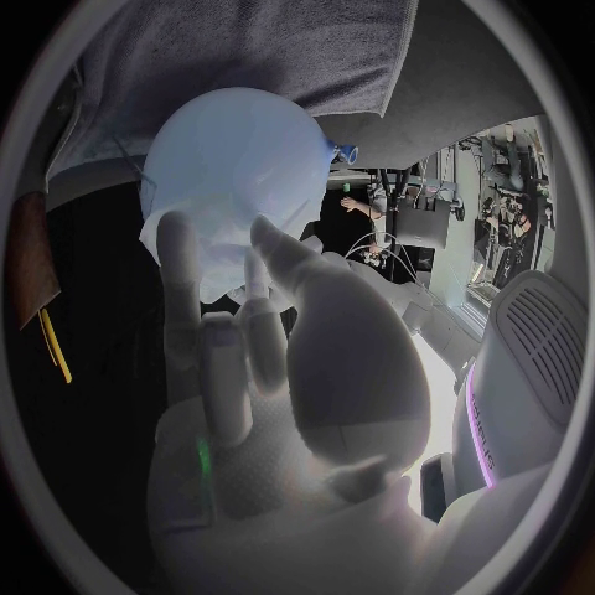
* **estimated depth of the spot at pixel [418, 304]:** 410 millimeters
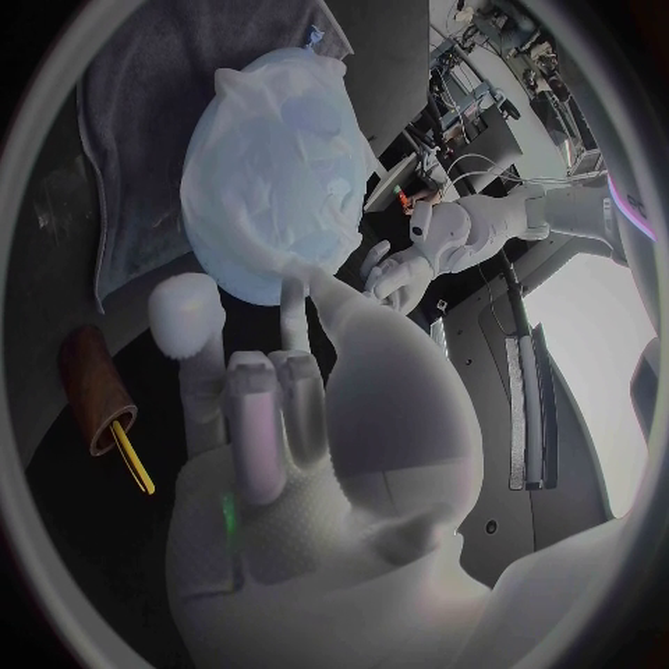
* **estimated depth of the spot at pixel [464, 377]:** 1678 millimeters
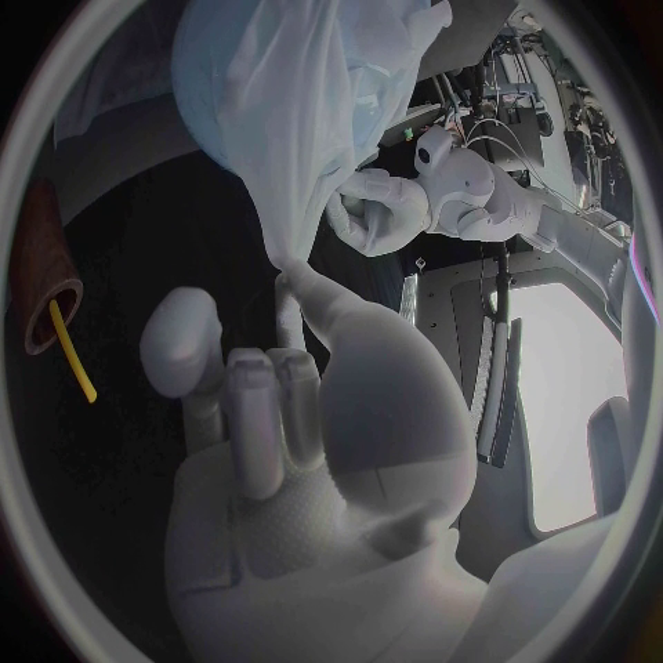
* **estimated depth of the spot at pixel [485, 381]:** 430 millimeters
